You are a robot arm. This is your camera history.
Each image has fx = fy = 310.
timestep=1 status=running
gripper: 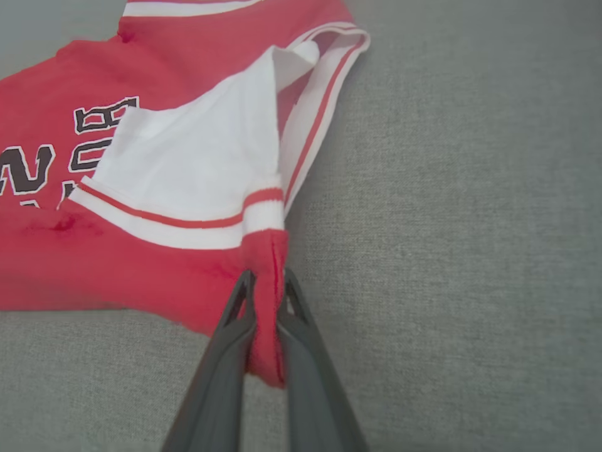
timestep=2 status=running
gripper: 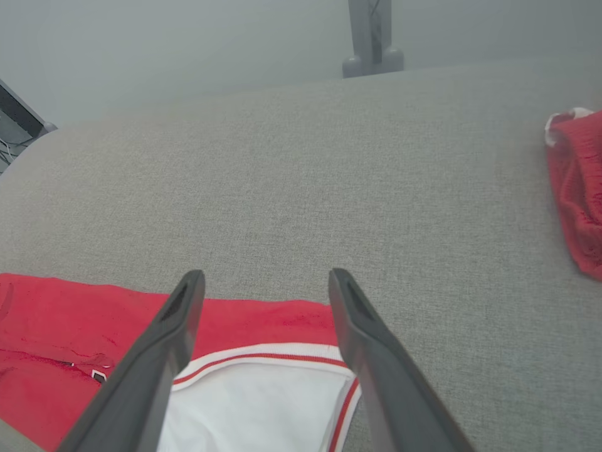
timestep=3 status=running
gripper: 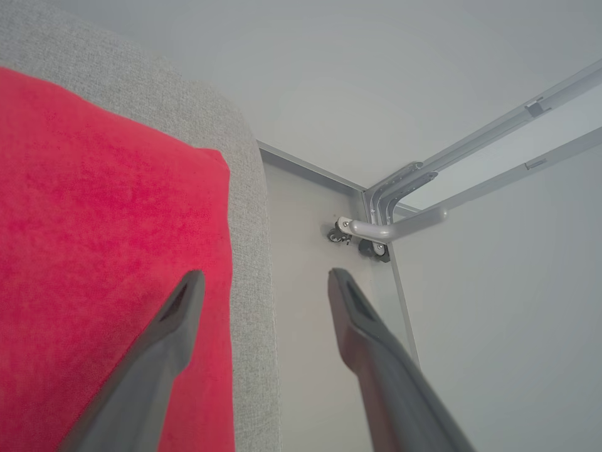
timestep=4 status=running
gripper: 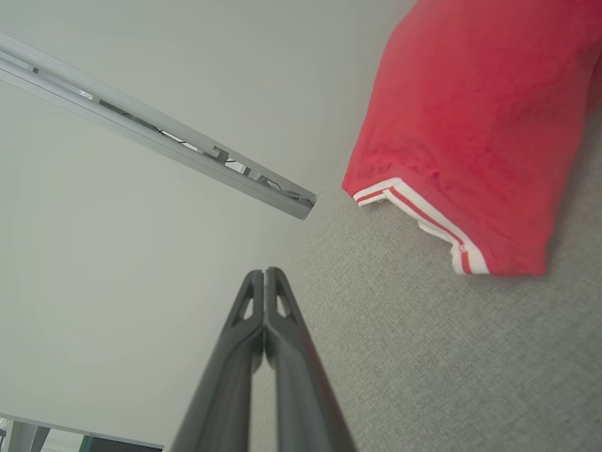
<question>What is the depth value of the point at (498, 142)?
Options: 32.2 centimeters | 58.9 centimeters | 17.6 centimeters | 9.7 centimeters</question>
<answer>17.6 centimeters</answer>
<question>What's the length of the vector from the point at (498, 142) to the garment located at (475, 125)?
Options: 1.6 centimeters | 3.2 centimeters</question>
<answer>1.6 centimeters</answer>
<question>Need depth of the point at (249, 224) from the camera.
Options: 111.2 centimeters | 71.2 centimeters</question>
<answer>71.2 centimeters</answer>
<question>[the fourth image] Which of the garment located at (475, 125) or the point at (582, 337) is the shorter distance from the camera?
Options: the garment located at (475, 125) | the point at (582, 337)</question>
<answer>the point at (582, 337)</answer>
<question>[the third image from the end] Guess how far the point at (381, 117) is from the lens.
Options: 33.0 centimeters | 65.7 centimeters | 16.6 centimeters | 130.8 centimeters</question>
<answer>33.0 centimeters</answer>
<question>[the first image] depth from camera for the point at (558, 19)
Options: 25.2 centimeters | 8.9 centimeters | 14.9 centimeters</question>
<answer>14.9 centimeters</answer>
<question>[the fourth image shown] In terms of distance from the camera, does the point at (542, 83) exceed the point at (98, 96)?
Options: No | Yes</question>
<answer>No</answer>
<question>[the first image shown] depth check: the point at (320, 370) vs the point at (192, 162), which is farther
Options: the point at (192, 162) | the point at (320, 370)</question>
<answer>the point at (192, 162)</answer>
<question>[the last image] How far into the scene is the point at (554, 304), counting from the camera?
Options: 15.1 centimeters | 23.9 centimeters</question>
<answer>15.1 centimeters</answer>
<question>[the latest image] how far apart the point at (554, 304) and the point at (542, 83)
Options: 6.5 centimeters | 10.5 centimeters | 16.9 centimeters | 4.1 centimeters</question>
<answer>10.5 centimeters</answer>
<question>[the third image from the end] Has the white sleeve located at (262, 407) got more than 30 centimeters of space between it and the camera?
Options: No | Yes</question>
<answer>No</answer>
